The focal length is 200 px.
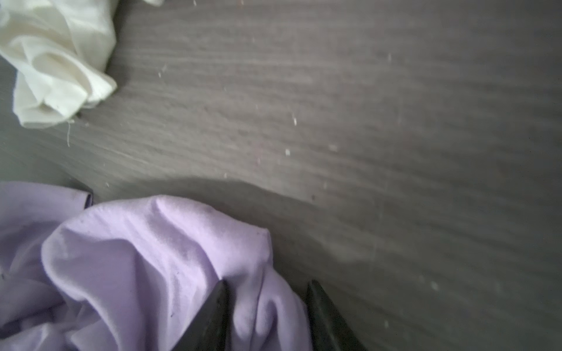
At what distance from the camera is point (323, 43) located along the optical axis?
0.089m

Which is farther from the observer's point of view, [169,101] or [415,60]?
[169,101]

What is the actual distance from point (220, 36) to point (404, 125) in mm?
103

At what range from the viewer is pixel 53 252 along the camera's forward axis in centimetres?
12.3

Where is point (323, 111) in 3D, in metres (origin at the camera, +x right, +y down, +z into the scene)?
(0.025, -0.028, 0.090)

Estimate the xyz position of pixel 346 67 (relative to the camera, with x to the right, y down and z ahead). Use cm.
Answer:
(3.3, -4.5, 8.5)

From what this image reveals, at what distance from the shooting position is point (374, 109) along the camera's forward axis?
82mm

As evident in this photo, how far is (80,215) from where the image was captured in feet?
0.424

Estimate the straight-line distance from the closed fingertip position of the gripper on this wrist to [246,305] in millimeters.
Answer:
17

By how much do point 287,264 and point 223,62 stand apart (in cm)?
10.9

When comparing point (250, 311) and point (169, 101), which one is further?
point (169, 101)

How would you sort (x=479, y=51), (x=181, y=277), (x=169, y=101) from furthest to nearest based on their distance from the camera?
(x=169, y=101), (x=181, y=277), (x=479, y=51)

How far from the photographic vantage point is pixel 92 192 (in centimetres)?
17.2

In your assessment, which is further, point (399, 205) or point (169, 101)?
point (169, 101)

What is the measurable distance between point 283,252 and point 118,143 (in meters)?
0.148

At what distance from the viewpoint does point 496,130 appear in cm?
6.8

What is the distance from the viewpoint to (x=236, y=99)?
10.9cm

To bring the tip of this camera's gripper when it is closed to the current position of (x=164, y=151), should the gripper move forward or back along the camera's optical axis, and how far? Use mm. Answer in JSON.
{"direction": "forward", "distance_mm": 39}

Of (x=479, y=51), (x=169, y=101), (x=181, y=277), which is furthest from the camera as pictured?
(x=169, y=101)

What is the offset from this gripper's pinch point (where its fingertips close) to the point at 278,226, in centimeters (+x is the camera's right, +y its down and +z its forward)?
(0.6, -2.7, 0.8)

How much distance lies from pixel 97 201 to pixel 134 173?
56 millimetres

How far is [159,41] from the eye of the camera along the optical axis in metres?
0.129

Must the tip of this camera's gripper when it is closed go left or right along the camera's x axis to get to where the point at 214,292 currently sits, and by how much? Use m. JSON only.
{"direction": "left", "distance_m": 0.022}

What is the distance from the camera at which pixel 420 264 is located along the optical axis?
0.078 meters

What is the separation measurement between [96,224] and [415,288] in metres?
0.176

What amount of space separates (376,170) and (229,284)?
79 millimetres

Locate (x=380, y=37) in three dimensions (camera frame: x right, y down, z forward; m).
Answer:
(0.045, -0.053, 0.080)
